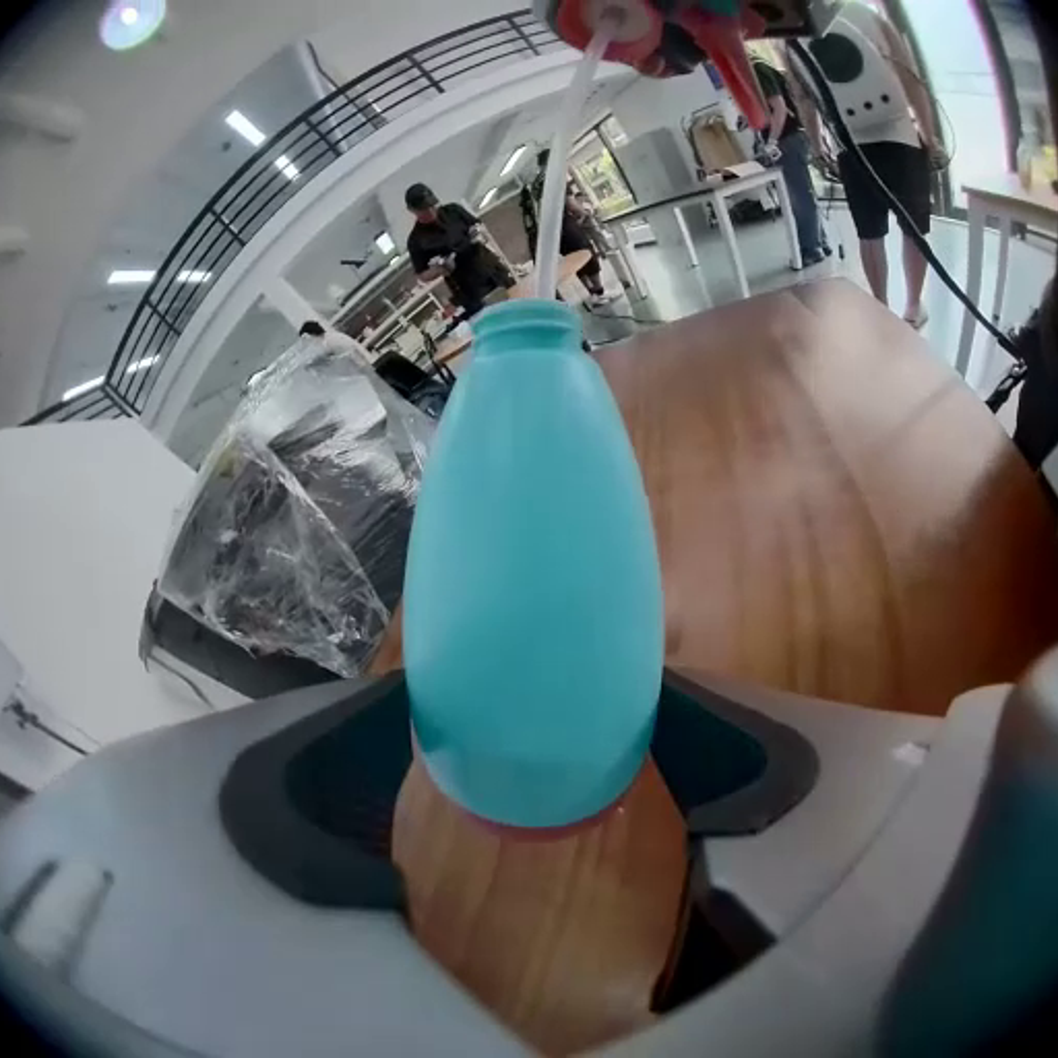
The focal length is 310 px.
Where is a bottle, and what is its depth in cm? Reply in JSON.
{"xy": [530, 575], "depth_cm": 5.8}
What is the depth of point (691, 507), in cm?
21.8
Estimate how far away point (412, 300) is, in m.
2.855
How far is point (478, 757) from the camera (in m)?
0.061
